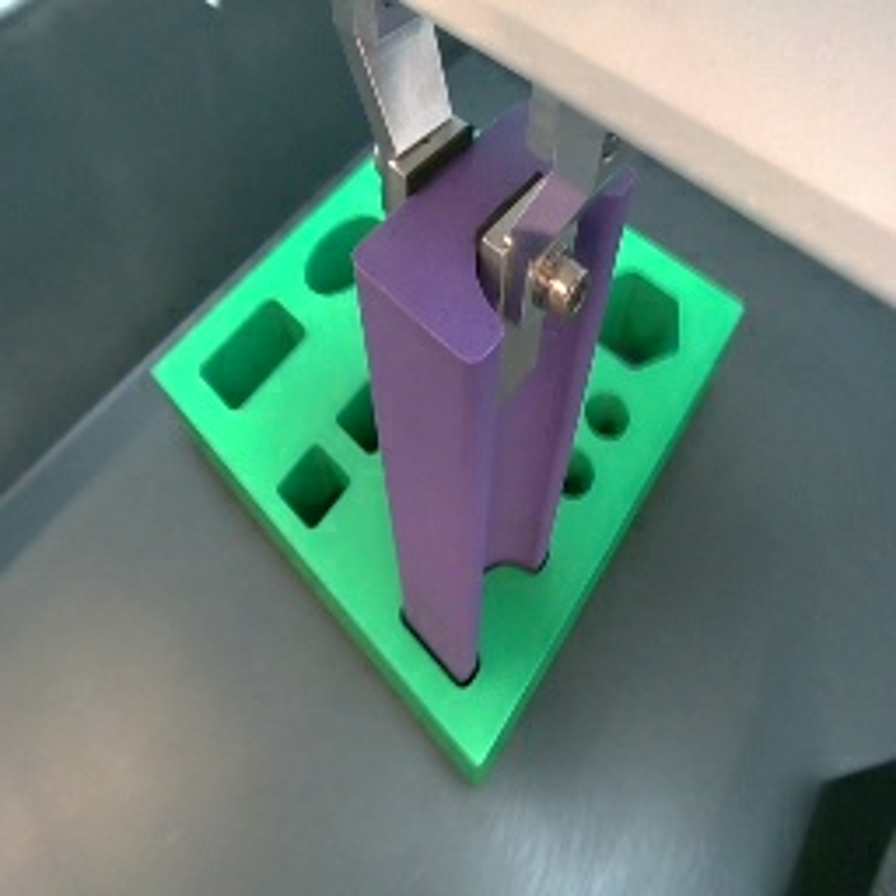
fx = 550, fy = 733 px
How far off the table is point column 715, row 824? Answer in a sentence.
Point column 715, row 824 is 0.0 cm above the table.
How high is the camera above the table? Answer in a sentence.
The lens's height over the table is 27.3 cm.
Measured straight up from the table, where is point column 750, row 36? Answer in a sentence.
Relative to the table, the height of point column 750, row 36 is 23.8 cm.
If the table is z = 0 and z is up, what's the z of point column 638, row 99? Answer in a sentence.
Relative to the table, the height of point column 638, row 99 is 23.0 cm.
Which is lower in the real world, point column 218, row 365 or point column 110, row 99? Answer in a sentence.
The one that's lower is point column 218, row 365.
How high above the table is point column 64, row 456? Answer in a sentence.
Point column 64, row 456 is 0.0 cm above the table.
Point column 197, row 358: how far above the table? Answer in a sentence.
Relative to the table, the height of point column 197, row 358 is 4.9 cm.
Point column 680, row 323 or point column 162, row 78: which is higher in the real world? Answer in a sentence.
Of point column 680, row 323 and point column 162, row 78, point column 162, row 78 is higher.
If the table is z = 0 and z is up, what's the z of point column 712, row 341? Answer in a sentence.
Measured up from the table, point column 712, row 341 is at 5.0 cm.
